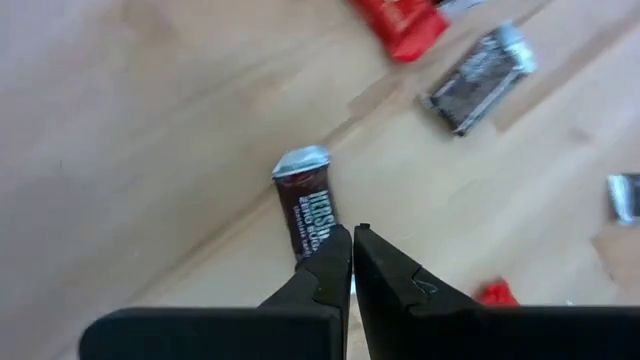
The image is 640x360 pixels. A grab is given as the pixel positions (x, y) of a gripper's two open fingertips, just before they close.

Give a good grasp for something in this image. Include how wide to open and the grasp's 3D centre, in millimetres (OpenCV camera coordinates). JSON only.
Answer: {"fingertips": [[416, 121], [533, 42]], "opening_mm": 83, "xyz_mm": [84, -56, 176]}

